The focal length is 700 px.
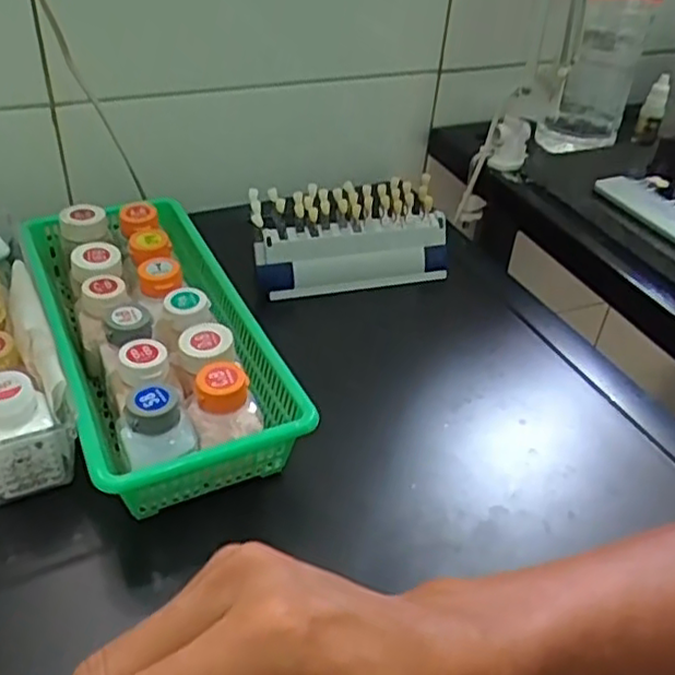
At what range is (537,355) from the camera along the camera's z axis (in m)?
0.58

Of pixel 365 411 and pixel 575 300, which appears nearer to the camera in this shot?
pixel 365 411

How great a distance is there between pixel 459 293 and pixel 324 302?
0.417 feet

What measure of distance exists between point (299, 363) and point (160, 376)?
5.92 inches

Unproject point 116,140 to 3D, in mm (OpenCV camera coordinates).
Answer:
(-207, -184, 654)

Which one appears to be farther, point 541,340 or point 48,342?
point 541,340

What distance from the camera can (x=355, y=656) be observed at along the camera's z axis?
0.676 feet

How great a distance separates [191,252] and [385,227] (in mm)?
174

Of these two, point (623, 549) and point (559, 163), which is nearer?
point (623, 549)

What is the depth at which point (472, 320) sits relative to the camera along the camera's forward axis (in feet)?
2.08

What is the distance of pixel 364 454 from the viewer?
1.608ft

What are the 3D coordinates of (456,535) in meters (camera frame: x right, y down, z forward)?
(0.077, 0.129, 0.456)

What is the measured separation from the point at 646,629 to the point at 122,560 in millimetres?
280

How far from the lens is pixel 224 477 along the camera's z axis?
1.441 feet

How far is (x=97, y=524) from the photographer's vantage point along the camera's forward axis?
1.380 feet

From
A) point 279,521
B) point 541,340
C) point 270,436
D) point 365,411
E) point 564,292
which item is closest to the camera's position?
point 270,436

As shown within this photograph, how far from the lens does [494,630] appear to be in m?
0.26

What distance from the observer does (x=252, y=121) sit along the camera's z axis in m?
0.76

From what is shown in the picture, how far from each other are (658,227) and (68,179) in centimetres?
55.5

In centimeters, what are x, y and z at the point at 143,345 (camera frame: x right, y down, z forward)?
(-12.1, 0.5, 43.9)

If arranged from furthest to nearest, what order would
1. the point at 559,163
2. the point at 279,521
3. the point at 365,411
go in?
1. the point at 559,163
2. the point at 365,411
3. the point at 279,521

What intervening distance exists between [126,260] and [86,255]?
0.03 m

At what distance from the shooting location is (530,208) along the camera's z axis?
2.241ft
